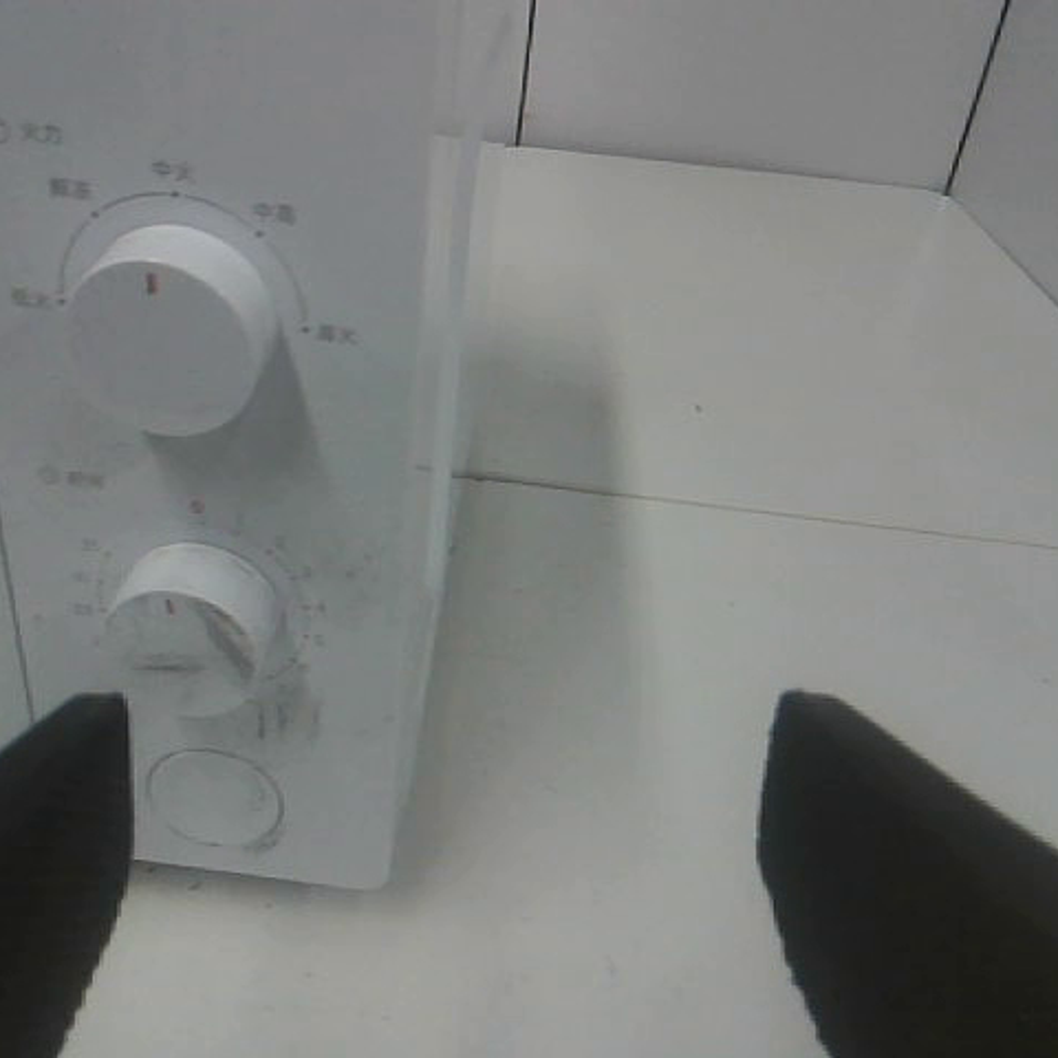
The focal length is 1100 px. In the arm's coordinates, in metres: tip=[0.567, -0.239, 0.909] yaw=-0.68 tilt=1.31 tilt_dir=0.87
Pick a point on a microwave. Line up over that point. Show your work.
Microwave: pixel (111, 274)
Where the gripper would land: below the image
Offset right in the image ≈ -0.061 m
Offset up in the image ≈ 0.104 m
Image right, in the arm's axes = (cos(yaw), sin(yaw)) = (cos(-0.68), sin(-0.68)) = (0.778, -0.629)
Image up, in the arm's axes = (-sin(yaw), cos(yaw)) = (0.629, 0.778)
Move = offset right × image right + offset up × image up = -0.061 × (0.778, -0.629) + 0.104 × (0.629, 0.778) = (0.018, 0.119) m
Target = tip + move = (0.567, -0.239) + (0.018, 0.119) = (0.585, -0.120) m
Length of the move = √(0.018² + 0.119²) = 0.120 m
Lined up before the move (within 0.02 m)? 0.120 ≥ 0.02, so no
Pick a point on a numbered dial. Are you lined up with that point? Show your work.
Numbered dial: pixel (175, 325)
Where the gripper would land: below the image
Offset right in the image ≈ -0.050 m
Offset up in the image ≈ 0.101 m
Image right, in the arm's axes = (cos(yaw), sin(yaw)) = (cos(-0.68), sin(-0.68)) = (0.778, -0.629)
Image up, in the arm's axes = (-sin(yaw), cos(yaw)) = (0.629, 0.778)
Move = offset right × image right + offset up × image up = -0.050 × (0.778, -0.629) + 0.101 × (0.629, 0.778) = (0.025, 0.110) m
Target = tip + move = (0.567, -0.239) + (0.025, 0.110) = (0.592, -0.129) m
Length of the move = √(0.025² + 0.110²) = 0.113 m
Lined up (within 0.02 m)? 0.113 ≥ 0.02, so no
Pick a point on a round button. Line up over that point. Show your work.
Round button: pixel (210, 794)
Where the gripper would land: below the image
Offset right in the image ≈ -0.048 m
Offset up in the image ≈ 0.108 m
Image right, in the arm's axes = (cos(yaw), sin(yaw)) = (cos(-0.68), sin(-0.68)) = (0.778, -0.629)
Image up, in the arm's axes = (-sin(yaw), cos(yaw)) = (0.629, 0.778)
Move = offset right × image right + offset up × image up = -0.048 × (0.778, -0.629) + 0.108 × (0.629, 0.778) = (0.031, 0.114) m
Target = tip + move = (0.567, -0.239) + (0.031, 0.114) = (0.598, -0.125) m
Length of the move = √(0.031² + 0.114²) = 0.118 m
Lined up before the move (within 0.02 m)? 0.118 ≥ 0.02, so no
